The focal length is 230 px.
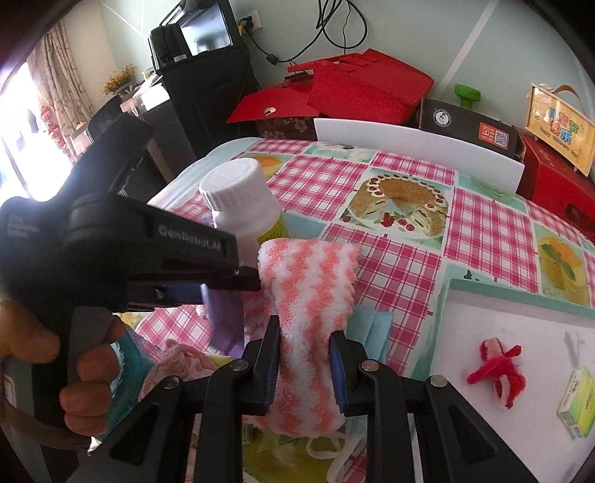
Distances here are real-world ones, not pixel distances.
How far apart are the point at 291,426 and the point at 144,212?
0.121 m

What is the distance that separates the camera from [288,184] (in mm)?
307

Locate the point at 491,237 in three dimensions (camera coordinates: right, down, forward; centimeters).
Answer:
(20.9, -2.7, 18.7)

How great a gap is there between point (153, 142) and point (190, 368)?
92.0 cm

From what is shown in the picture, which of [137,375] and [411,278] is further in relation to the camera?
[411,278]

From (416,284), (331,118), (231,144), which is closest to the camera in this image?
(416,284)

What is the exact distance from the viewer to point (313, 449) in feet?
0.381

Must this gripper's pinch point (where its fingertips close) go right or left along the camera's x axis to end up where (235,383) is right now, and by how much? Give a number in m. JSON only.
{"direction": "left", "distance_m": 0.023}

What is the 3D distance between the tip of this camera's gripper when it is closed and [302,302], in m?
0.021

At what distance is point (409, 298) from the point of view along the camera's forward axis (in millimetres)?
173

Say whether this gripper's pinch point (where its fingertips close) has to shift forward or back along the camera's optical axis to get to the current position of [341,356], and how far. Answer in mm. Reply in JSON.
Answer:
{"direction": "back", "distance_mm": 42}

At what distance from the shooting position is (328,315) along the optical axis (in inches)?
4.34

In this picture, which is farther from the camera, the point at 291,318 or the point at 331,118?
the point at 331,118

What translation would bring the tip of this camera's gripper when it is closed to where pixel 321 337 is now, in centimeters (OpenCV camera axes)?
(0.9, 0.0, -2.4)

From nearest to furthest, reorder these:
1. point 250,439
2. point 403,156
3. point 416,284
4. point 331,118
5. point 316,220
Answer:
point 250,439 < point 416,284 < point 316,220 < point 403,156 < point 331,118

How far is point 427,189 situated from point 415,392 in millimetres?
257

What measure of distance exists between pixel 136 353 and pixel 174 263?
0.074m

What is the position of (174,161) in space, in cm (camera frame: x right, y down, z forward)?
(-49.2, -39.3, 72.8)

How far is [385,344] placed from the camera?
0.140 metres

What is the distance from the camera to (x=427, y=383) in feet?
0.210

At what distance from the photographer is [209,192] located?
146 mm

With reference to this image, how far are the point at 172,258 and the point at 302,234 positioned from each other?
0.576 ft

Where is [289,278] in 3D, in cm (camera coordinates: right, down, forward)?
(-0.6, 0.9, 12.6)

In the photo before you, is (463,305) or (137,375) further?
(463,305)

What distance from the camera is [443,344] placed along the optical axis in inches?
5.46

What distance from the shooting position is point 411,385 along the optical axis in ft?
0.222

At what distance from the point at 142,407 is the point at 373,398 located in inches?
2.98
